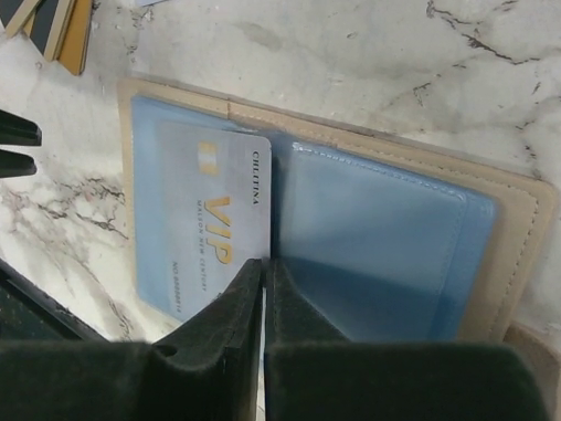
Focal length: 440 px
Operator: Can you measure the spot at pixel (412, 80) to the spot at pixel (138, 109)? Give it in metres.
Robot: 0.10 m or so.
Operator: the camera and the spot at pixel (138, 109) more than 0.11 m apart?
Robot: Yes
Operator: What's the distance from my viewpoint to the spot at pixel (230, 298)? Give it in metres.
Robot: The camera is 0.10 m from the spot at pixel (230, 298).
Operator: i need the depth for the spot at pixel (162, 242)
Give it in metres.
Robot: The spot at pixel (162, 242) sits about 0.18 m away.
Operator: Looking at this photo, is the spot at pixel (215, 253) or the spot at pixel (412, 80) farther from where the picture was taken?
Robot: I'd go with the spot at pixel (215, 253).
Operator: the depth at the spot at pixel (503, 10)? Give it in metres.
Robot: 0.10 m or so.
Operator: What distance is there between the spot at pixel (503, 10) and the spot at pixel (348, 355)? Give it in metres.
Robot: ~0.10 m
Operator: Give me the range from the camera to the spot at pixel (348, 355). Give it in metres.
Robot: 0.03 m, roughly.
